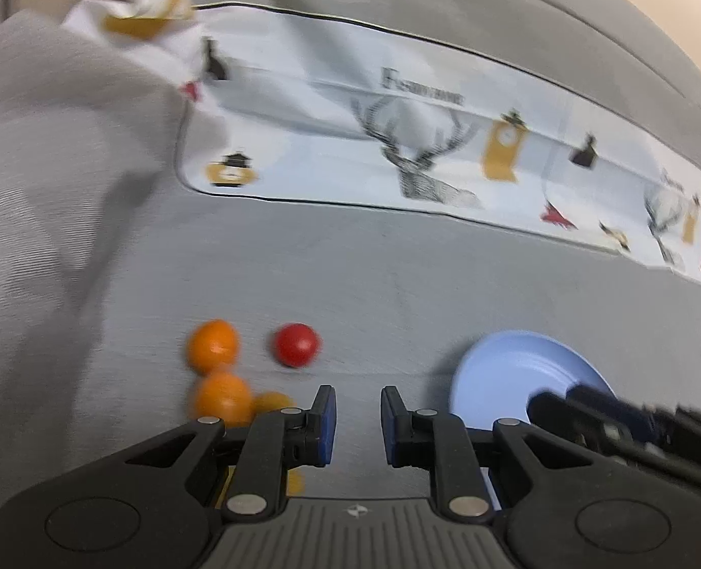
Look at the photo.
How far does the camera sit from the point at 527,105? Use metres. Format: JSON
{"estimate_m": 0.487}
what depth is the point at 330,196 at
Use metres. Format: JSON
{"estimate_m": 0.419}
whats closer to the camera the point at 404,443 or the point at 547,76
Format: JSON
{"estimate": "point at 404,443"}
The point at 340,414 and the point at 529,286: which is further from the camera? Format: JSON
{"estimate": "point at 529,286"}
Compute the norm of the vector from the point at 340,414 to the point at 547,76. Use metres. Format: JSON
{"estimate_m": 0.556}
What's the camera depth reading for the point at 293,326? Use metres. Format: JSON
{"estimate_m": 0.265}
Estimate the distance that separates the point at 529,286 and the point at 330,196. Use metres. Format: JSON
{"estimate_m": 0.250}
